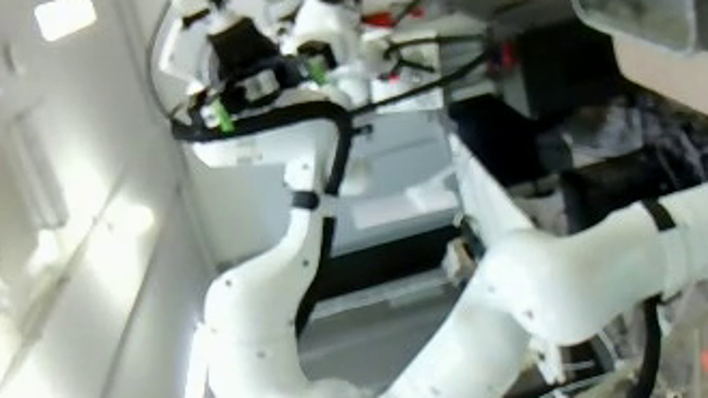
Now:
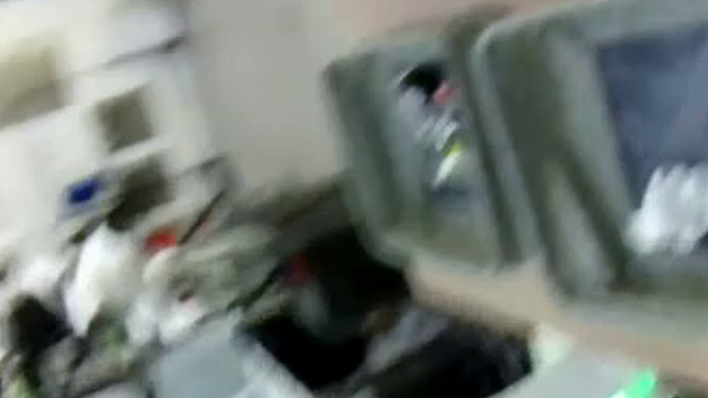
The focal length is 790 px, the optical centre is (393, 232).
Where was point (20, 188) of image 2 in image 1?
out of view
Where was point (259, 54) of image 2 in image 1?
out of view
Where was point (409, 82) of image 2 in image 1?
out of view
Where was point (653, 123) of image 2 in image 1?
out of view
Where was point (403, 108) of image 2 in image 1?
out of view
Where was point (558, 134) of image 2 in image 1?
out of view
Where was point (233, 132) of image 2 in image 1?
out of view
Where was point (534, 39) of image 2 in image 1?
out of view
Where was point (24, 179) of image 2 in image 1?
out of view
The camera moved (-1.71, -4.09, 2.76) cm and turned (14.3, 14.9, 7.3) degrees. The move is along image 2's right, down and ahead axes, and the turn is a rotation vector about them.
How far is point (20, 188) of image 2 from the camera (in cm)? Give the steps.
Same point in image 1: out of view, so can't triangulate
Depth by eye ≈ 526.4 cm
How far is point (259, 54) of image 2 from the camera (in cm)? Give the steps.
Same point in image 1: out of view, so can't triangulate
Depth by eye ≈ 412.6 cm
